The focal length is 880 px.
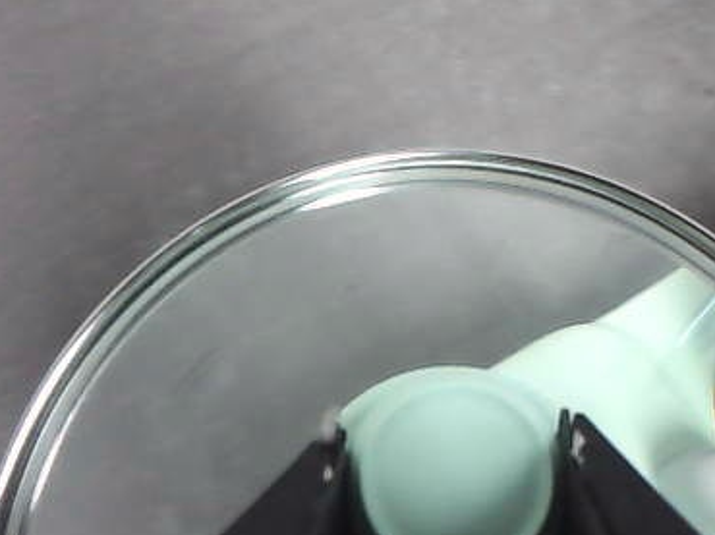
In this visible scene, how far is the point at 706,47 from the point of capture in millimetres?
470

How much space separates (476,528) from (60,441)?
8.2 cm

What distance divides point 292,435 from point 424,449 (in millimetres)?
54

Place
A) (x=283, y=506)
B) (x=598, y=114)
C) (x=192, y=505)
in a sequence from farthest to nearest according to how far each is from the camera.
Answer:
(x=598, y=114) → (x=192, y=505) → (x=283, y=506)

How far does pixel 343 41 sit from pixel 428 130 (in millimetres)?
71

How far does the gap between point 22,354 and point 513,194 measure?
11.53 inches

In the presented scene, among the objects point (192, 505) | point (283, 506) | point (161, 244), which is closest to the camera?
point (283, 506)

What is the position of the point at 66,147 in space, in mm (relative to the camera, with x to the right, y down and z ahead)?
(-140, -59, 446)

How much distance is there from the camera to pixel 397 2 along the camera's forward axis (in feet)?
1.585

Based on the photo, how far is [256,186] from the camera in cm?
43.6

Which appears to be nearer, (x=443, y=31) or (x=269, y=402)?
(x=269, y=402)

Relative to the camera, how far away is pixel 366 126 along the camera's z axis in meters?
0.450

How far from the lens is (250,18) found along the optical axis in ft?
1.570

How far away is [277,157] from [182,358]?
0.946 feet

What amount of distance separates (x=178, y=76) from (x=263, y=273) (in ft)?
1.045

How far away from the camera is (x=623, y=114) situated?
45.2cm

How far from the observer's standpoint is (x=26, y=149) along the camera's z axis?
1.461 ft

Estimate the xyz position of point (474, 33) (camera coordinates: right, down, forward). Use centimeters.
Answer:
(6.4, -12.9, 47.5)

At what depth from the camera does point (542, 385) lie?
16.6 centimetres

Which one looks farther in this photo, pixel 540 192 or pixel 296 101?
pixel 296 101

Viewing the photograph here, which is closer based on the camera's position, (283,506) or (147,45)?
(283,506)

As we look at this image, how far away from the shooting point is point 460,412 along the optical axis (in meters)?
0.115

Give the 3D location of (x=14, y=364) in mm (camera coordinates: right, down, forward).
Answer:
(-147, 41, 401)
